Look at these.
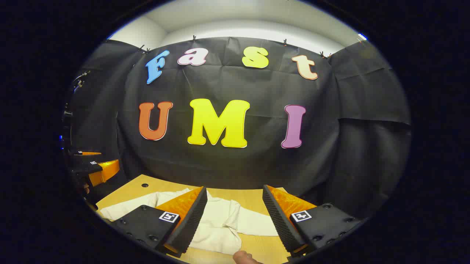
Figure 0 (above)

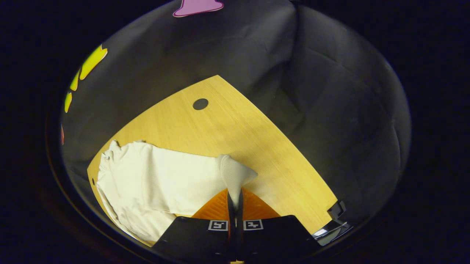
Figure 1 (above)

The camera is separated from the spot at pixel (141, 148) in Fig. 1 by 28.5 centimetres.
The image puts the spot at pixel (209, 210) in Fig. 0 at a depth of 46.9 centimetres.
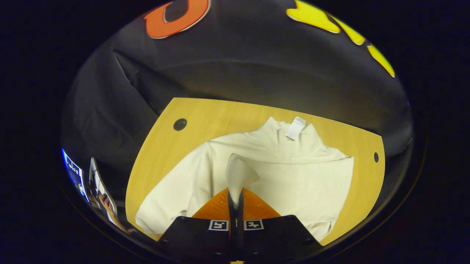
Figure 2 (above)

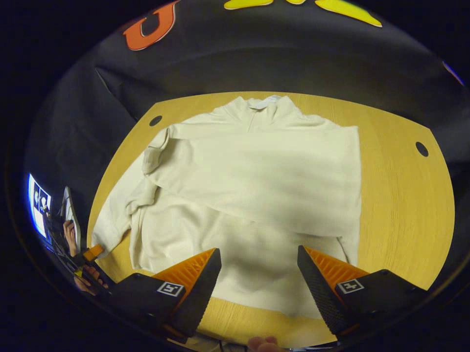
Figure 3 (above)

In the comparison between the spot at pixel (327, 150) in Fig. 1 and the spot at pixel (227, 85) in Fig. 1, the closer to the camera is the spot at pixel (227, 85) in Fig. 1.
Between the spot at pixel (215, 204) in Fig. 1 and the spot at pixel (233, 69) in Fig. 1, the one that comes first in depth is the spot at pixel (215, 204) in Fig. 1.
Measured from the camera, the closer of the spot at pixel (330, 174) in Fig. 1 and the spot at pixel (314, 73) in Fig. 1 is the spot at pixel (314, 73) in Fig. 1.
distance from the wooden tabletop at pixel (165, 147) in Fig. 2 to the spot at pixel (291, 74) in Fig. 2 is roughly 47.0 centimetres
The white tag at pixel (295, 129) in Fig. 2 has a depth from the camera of 32.4 centimetres.
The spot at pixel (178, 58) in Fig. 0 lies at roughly 63.8 centimetres from the camera.
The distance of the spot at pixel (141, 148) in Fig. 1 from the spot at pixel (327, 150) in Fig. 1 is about 84.4 centimetres.
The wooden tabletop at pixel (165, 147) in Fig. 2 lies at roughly 35.7 centimetres from the camera.
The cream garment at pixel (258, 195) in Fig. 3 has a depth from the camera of 23.7 centimetres.
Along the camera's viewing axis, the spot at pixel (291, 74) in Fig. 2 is 24.5 centimetres out.
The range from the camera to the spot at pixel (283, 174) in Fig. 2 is 26.1 centimetres.
